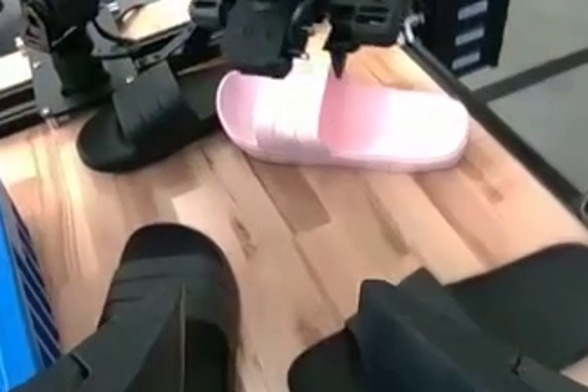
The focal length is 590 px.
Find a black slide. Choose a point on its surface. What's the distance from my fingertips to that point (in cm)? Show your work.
Where the fingertips would meet: at (284, 311), depth ≈ 11.0 cm
Black slide: at (160, 114), depth ≈ 61.2 cm
Ahead = object depth − fingertip depth = 61.2 − 11.0 = 50.2 cm
Right of the fingertips ≈ -8.3 cm
Down from the fingertips ≈ -11.8 cm
Total distance = √(ahead² + right² + down²) = √(50.2² + (-8.3)² + (-11.8)²) = 52.2 cm
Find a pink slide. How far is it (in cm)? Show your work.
Pixel: (312, 120)
Edges: (218, 107), (467, 126)
Size in pixels = √((467 − 218)² + (126 − 107)²) = 250 px
Real size ≈ 24.5 cm
Depth = focal length × real size ÷ size in pixels = 590 × 24.5 ÷ 250 = 57.8 cm
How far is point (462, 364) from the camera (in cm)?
7.2
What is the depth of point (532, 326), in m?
0.414
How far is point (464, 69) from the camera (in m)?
0.885
